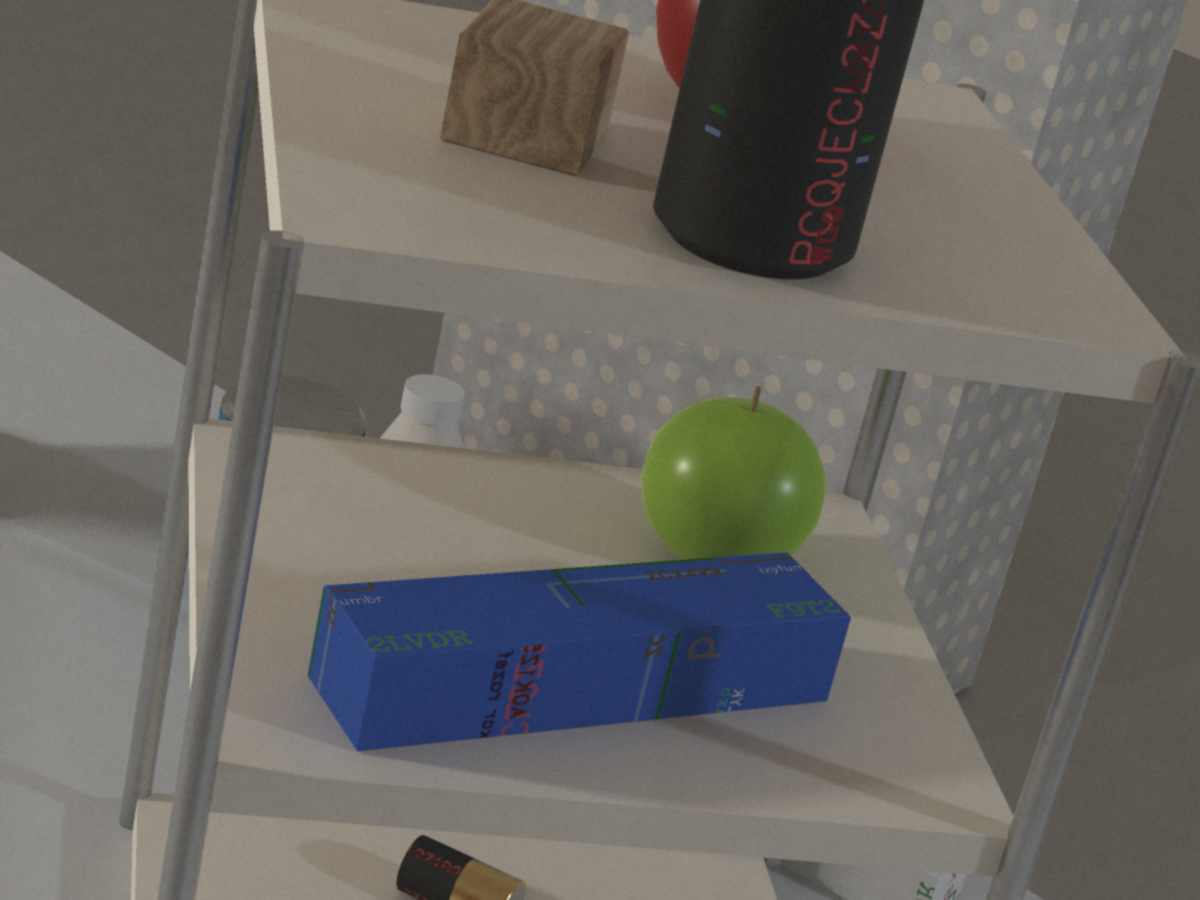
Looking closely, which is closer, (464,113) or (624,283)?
(624,283)

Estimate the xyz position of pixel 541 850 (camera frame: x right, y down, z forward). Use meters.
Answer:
(-0.026, 0.181, 1.144)

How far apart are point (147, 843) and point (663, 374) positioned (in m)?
1.770

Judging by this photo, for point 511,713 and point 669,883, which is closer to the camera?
point 511,713

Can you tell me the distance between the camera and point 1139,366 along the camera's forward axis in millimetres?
801

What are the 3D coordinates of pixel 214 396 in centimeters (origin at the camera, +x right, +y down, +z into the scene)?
(-23.1, -3.2, 151.7)

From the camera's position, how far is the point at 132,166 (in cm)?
382.8

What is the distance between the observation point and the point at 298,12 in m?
0.931

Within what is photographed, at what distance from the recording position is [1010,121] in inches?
97.12

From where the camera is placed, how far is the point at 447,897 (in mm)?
1075

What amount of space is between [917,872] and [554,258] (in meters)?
0.493

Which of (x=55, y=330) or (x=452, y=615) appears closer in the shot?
(x=452, y=615)

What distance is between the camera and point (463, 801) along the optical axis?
842 mm

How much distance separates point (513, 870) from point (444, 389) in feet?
0.845

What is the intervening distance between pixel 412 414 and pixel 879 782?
42.5 cm

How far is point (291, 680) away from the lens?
87.8cm

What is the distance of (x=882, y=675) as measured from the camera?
0.966 m

